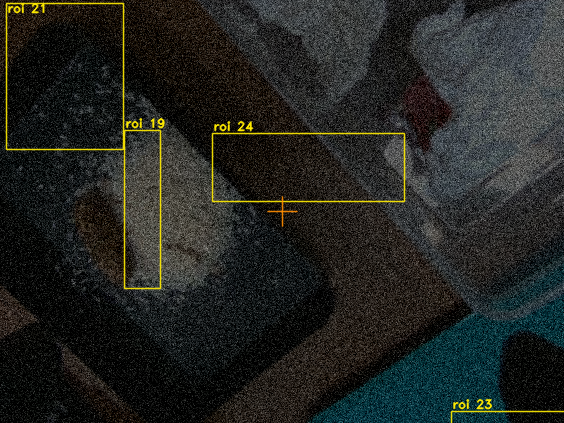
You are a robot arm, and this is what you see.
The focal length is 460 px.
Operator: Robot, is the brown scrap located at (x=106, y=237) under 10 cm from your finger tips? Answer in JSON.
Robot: {"estimate": false}
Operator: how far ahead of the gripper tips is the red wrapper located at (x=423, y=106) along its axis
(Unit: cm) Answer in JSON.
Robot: {"estimate_cm": 20}
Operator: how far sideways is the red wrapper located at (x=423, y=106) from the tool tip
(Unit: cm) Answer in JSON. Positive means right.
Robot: {"right_cm": 8}
